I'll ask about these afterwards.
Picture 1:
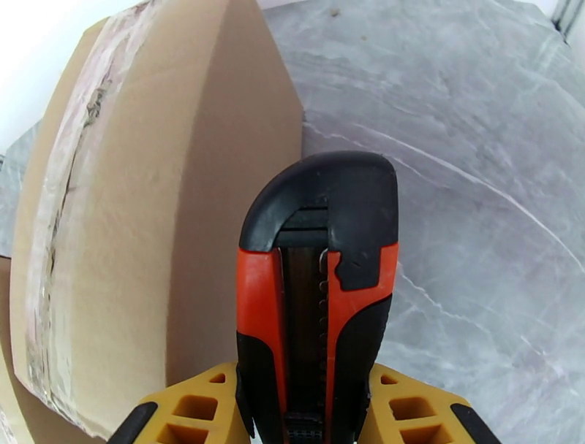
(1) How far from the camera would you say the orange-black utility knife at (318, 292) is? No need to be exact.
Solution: roughly 7 centimetres
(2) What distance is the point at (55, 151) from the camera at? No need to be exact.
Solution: roughly 11 centimetres
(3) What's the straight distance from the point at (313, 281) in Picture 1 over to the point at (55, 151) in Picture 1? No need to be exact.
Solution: roughly 14 centimetres
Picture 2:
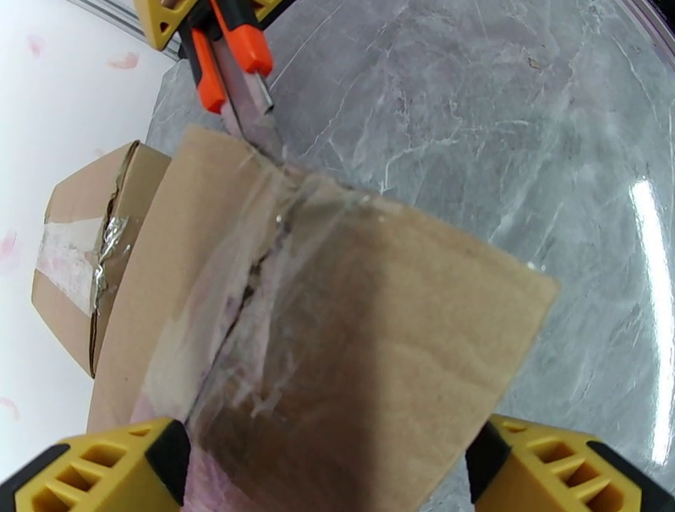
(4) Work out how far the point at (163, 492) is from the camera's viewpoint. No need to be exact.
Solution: roughly 7 centimetres
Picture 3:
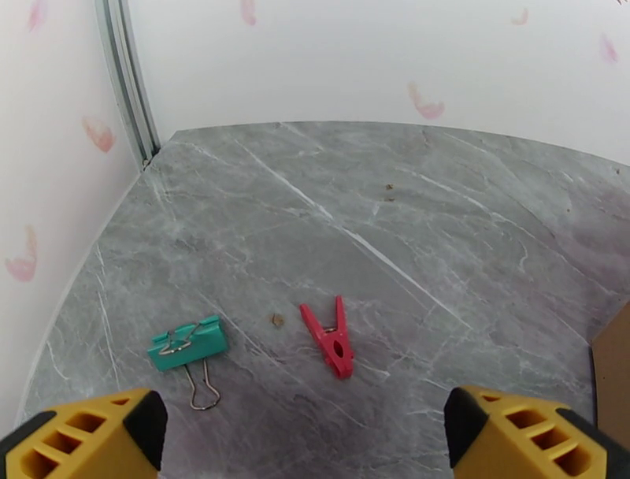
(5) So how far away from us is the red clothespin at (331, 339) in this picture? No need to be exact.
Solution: roughly 20 centimetres
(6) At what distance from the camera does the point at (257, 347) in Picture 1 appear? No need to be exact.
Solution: roughly 7 centimetres
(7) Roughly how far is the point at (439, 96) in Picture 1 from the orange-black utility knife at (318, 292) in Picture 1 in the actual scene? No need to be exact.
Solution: roughly 26 centimetres
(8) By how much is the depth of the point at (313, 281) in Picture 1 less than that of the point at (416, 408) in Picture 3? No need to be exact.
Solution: 10 centimetres
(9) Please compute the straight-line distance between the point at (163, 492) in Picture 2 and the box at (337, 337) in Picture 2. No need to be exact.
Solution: roughly 6 centimetres
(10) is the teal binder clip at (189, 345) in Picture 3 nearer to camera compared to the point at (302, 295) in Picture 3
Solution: yes
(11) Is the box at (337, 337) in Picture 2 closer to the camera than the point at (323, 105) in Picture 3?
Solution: yes
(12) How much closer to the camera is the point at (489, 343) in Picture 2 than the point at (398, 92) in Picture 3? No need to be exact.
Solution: 33 centimetres
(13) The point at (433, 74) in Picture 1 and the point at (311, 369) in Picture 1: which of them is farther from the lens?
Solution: the point at (433, 74) in Picture 1
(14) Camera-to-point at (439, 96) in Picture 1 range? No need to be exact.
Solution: roughly 25 centimetres
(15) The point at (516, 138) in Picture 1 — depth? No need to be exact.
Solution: roughly 23 centimetres
